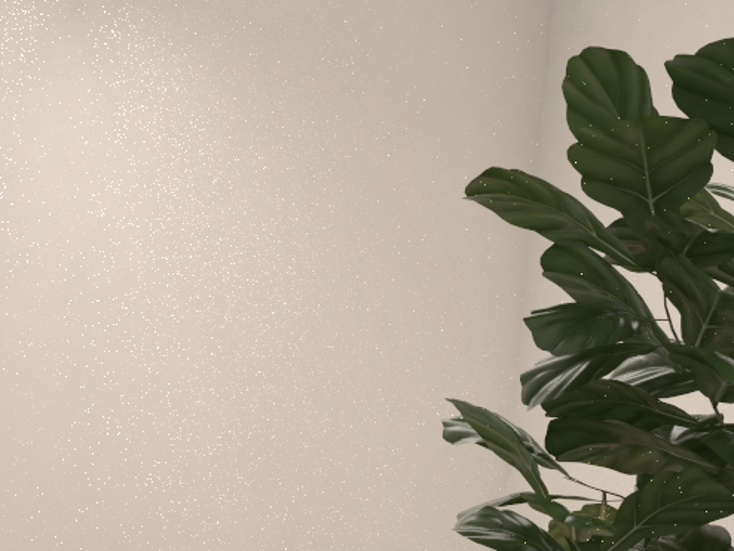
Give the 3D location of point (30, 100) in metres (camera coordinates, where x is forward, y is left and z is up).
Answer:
(2.91, 0.73, 0.38)

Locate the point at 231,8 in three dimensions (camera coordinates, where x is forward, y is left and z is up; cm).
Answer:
(329, 33, 65)

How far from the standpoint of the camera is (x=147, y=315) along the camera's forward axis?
3072mm

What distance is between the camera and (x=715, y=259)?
0.75 meters

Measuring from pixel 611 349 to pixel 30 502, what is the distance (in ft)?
7.45

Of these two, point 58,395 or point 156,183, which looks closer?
point 58,395

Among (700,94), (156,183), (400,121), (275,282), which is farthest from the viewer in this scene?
(400,121)

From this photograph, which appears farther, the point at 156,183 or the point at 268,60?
the point at 268,60

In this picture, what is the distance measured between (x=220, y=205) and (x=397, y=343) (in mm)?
672

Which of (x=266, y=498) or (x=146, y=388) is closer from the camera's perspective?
(x=146, y=388)

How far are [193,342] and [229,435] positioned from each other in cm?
25

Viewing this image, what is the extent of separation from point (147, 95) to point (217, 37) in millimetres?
260

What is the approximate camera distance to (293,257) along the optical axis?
337 cm

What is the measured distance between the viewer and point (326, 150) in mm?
3465

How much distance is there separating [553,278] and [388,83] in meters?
2.81

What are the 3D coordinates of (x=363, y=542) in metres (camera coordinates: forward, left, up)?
(3.47, 0.01, -0.71)

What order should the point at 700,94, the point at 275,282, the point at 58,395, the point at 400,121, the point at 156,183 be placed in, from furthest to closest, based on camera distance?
1. the point at 400,121
2. the point at 275,282
3. the point at 156,183
4. the point at 58,395
5. the point at 700,94

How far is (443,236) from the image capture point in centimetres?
374

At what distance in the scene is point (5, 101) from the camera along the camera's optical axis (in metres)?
2.87

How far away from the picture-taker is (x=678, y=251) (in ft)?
2.48

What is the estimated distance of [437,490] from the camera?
144 inches

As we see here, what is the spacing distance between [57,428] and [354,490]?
0.89 m

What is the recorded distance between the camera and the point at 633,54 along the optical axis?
3829 millimetres
